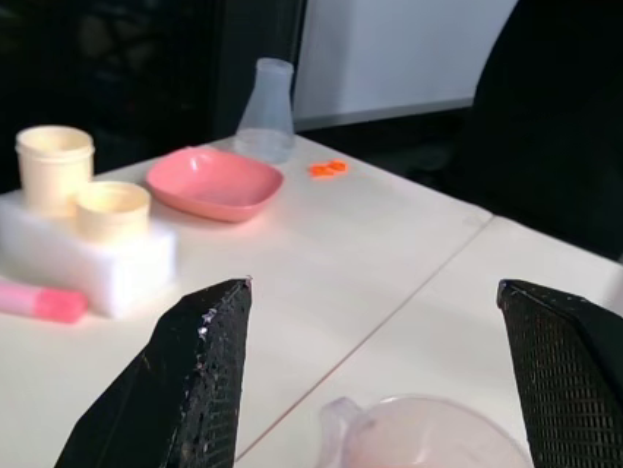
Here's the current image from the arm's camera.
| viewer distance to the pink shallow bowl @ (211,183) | 27.4 in |
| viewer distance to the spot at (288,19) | 44.8 in |
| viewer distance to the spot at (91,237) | 17.9 in |
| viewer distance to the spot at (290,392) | 16.8 in |
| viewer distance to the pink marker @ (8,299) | 17.6 in |
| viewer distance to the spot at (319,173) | 31.7 in |
